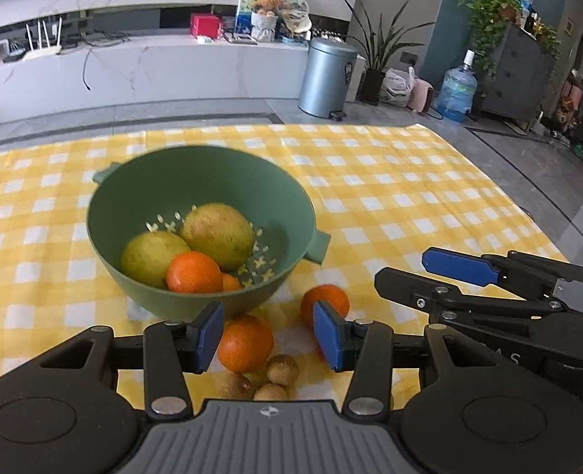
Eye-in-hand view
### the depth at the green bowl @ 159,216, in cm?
34.8

